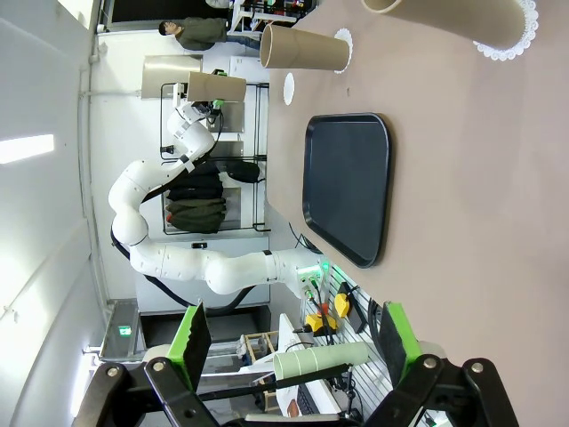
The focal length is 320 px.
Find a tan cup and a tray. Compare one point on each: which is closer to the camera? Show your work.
Tan cup: pixel (287, 48), depth ≈ 50.4 cm
Tray: pixel (348, 146), depth ≈ 58.4 cm
Compare the depths: 50.4 < 58.4
Answer: tan cup
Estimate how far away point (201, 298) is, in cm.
437.5
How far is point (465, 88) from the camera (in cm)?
31.0
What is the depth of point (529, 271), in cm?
25.1
